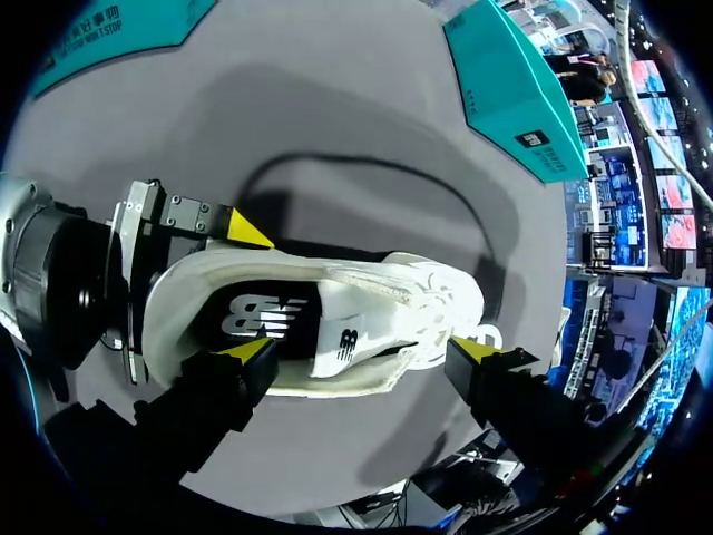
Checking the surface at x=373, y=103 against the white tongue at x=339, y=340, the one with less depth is the white tongue at x=339, y=340.
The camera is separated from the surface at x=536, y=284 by 43.0 cm.
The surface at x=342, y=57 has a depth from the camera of 20.6 cm.
